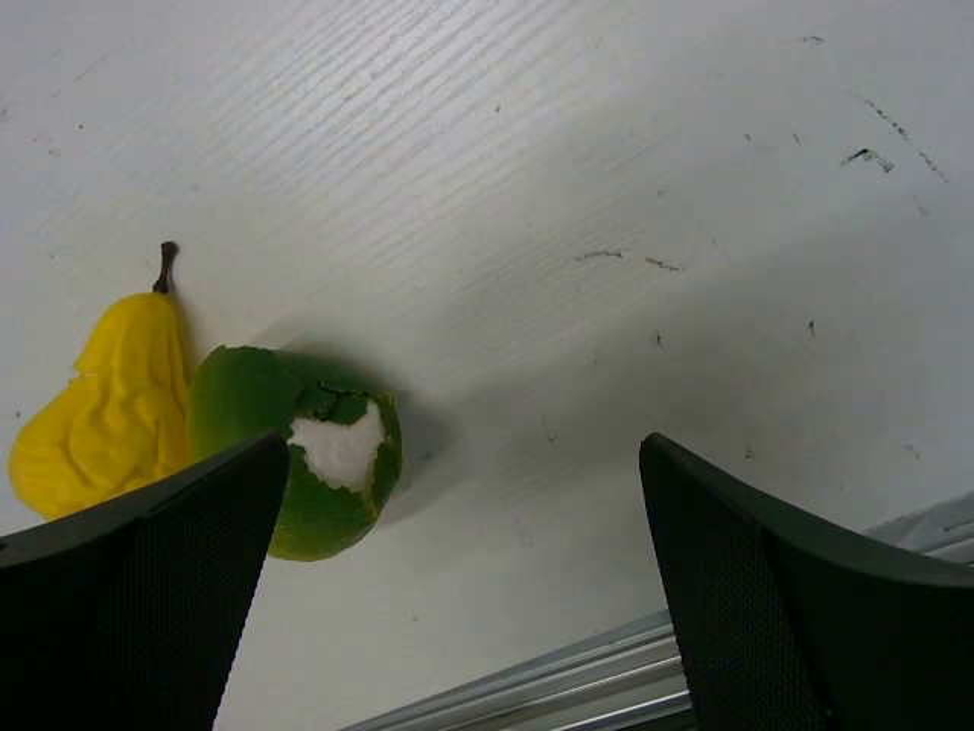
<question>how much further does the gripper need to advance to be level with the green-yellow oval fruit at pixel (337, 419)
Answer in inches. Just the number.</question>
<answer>1.2</answer>
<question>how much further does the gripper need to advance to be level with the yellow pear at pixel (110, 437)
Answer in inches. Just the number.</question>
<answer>1.1</answer>
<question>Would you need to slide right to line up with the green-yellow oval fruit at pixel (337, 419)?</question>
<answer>Nope</answer>
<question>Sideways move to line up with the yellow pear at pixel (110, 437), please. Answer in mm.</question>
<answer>left: 121</answer>
